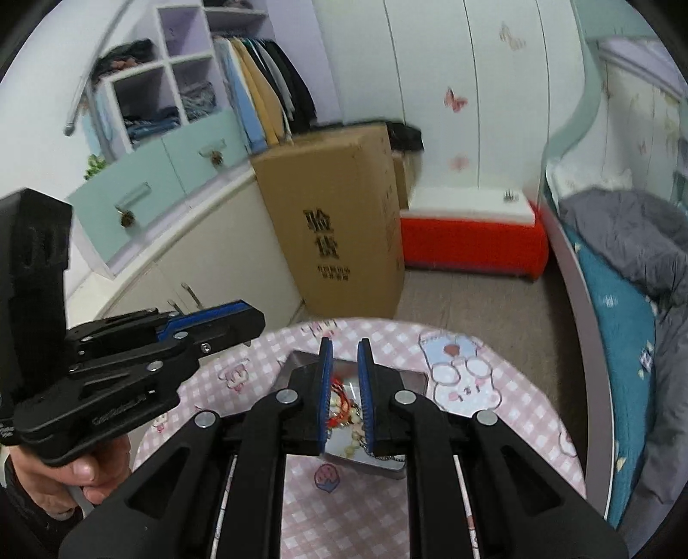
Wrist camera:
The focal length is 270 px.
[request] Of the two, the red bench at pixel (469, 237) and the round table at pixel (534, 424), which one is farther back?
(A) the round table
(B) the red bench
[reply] B
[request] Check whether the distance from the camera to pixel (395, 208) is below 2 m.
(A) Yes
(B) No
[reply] A
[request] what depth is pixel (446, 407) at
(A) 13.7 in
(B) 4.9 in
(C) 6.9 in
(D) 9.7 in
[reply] D
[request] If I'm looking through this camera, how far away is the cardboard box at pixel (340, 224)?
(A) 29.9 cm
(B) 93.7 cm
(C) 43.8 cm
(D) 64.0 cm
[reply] B
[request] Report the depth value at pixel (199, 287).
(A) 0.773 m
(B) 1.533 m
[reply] A
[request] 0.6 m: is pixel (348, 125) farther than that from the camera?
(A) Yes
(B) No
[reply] A
